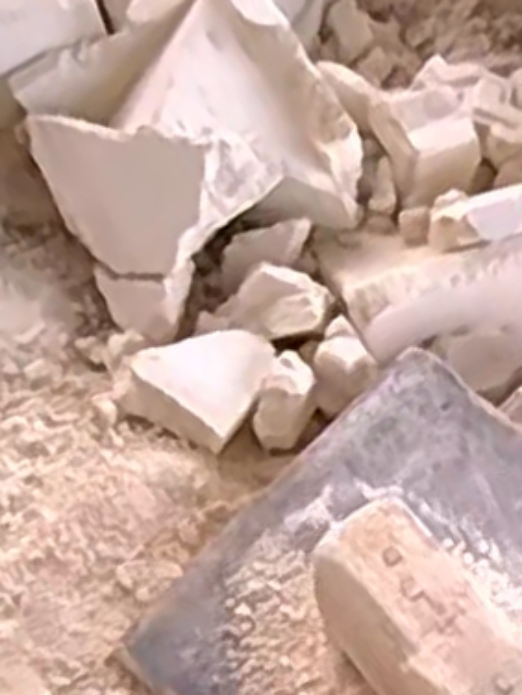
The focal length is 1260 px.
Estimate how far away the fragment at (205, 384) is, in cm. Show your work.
Endpoints: (127, 361), (248, 417)
Real size ≈ 7.8 cm
Size in pixels = √((248 − 127)² + (417 − 361)²) = 133 px
Depth = focal length × real size / size in pixels = 1260 × 7.8 / 133 = 73.9 cm
